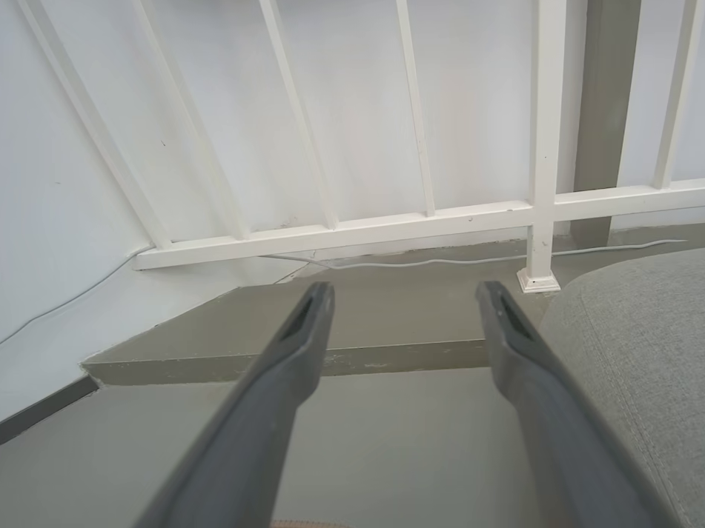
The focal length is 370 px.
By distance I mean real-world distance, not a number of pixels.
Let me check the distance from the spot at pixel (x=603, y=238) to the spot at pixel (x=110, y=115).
104.2 cm

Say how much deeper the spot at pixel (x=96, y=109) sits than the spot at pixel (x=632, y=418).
46.0 cm

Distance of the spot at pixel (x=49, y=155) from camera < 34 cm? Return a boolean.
False

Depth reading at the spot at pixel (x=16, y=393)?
80.2 cm

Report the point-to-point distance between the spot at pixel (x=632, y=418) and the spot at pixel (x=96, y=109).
87.3 cm

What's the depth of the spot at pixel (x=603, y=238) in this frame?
76.7 cm

